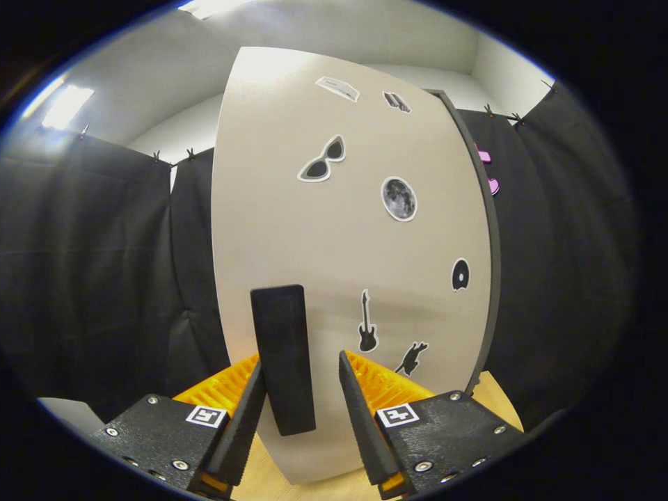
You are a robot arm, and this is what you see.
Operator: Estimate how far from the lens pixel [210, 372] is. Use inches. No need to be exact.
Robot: Its depth is about 37in.
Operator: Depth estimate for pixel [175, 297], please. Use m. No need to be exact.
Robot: Around 0.94m.
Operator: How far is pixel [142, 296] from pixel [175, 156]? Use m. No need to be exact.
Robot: roughly 1.06m
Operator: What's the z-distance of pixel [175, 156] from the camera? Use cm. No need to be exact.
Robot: Estimated at 114cm.
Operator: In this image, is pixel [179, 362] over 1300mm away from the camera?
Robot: Nope.
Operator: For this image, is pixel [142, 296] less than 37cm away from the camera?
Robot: Nope.
